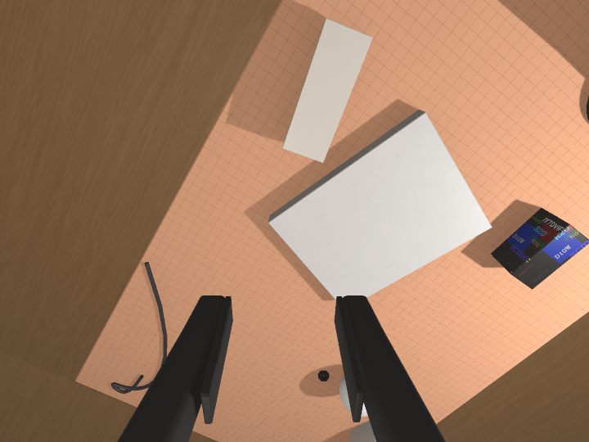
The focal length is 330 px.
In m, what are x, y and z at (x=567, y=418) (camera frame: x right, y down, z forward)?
(1.381, 1.000, 1.663)

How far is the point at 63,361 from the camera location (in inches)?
62.70

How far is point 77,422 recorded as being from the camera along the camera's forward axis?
5.863ft

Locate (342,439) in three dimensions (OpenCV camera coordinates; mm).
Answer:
(91, 413, 623)

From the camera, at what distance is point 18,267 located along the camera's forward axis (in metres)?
1.368

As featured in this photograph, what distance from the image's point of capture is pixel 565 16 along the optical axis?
33.1 centimetres

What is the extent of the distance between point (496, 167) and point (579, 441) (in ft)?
7.255

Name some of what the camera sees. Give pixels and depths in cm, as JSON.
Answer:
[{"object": "block", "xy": [326, 89], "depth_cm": 32.2}, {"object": "box", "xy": [382, 212], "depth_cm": 39.9}, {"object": "nut", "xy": [323, 376], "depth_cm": 55.3}]

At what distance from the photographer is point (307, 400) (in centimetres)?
58.1

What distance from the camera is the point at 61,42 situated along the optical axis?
101.2cm

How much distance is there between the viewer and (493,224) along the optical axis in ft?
1.407

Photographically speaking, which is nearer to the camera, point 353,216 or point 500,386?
point 353,216

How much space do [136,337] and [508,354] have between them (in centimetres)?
59.6

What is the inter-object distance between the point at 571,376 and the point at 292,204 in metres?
1.885

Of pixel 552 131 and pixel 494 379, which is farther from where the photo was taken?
pixel 494 379

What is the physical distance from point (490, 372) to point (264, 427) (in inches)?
16.11

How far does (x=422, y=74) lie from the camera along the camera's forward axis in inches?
14.04

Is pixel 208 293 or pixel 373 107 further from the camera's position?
pixel 208 293
